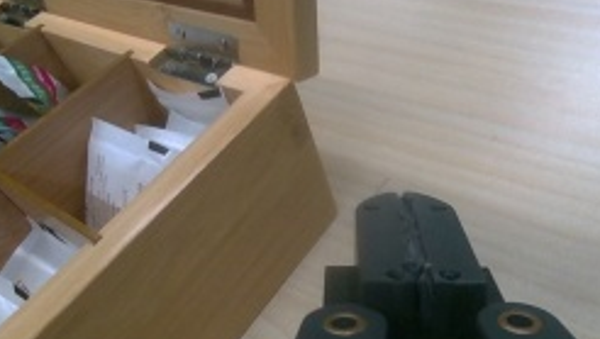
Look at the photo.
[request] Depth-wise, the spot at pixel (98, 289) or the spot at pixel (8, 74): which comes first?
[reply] the spot at pixel (98, 289)
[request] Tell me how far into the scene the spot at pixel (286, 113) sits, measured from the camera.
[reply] 18.7 cm
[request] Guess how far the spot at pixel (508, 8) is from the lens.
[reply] 31.0 cm
